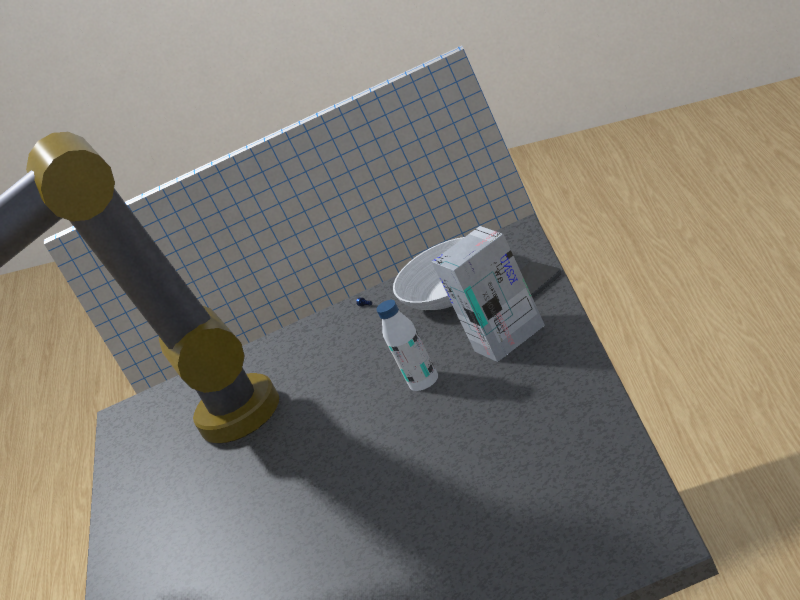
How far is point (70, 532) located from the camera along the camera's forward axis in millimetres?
4284

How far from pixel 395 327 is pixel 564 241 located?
2202 mm

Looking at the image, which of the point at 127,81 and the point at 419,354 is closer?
the point at 419,354

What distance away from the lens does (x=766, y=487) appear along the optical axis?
3.292m

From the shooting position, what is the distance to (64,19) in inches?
207.92

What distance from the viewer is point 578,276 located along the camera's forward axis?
14.078 feet

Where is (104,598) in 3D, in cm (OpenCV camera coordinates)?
(-41.7, 42.1, 227.6)

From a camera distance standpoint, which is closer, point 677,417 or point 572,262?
point 677,417

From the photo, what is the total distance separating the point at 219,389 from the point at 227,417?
0.057 m

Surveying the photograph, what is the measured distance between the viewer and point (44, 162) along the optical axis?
2.260 metres

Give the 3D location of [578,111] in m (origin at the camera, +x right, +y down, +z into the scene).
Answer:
(0.551, -0.581, 4.974)

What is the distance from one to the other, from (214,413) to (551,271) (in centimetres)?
56.7

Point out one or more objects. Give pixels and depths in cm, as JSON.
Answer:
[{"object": "bottle", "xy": [406, 347], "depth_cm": 234.6}]

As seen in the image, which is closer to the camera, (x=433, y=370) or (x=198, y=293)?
(x=433, y=370)

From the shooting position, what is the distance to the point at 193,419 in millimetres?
2528

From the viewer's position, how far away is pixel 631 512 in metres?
1.956

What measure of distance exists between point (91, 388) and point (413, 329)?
9.092ft

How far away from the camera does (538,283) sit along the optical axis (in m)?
2.482
